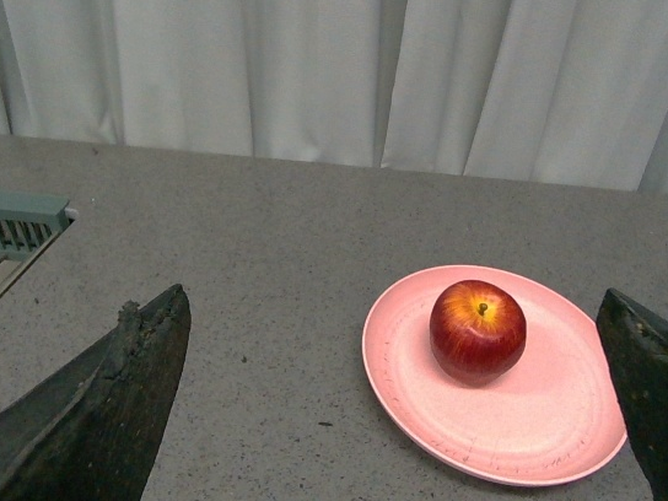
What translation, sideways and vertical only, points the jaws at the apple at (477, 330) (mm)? Move 95 millimetres right and 206 millimetres down.
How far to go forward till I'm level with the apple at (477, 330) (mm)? About 209 millimetres along the axis.
